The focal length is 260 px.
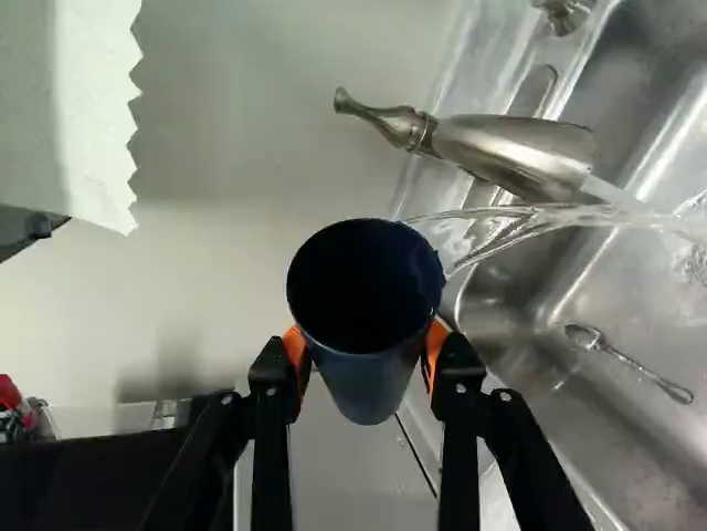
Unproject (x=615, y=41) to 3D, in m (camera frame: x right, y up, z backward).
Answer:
(0.302, 0.283, -0.302)

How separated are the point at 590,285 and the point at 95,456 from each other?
80.8 centimetres

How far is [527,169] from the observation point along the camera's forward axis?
0.549 feet

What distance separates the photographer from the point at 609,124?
0.354 m

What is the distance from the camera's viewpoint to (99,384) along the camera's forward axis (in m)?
0.475

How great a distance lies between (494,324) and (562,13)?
444 mm

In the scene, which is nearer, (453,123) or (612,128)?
(453,123)

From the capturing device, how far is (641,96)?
34.2 cm

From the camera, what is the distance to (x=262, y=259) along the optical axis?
46.5cm

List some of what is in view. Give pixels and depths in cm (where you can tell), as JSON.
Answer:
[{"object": "faucet", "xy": [515, 151], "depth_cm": 16.9}, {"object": "cup", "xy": [368, 382]}, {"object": "spoon", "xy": [630, 364], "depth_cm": 39.8}]

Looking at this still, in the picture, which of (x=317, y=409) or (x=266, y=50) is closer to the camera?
(x=266, y=50)

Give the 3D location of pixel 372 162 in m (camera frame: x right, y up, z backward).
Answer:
(0.015, 0.193, -0.448)

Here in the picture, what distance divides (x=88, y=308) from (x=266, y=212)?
31.0cm

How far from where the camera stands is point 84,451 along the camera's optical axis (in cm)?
36.3

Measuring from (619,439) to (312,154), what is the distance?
576 mm

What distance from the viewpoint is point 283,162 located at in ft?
1.308

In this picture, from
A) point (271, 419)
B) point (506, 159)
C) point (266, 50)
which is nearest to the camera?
point (271, 419)

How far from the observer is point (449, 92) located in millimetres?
408
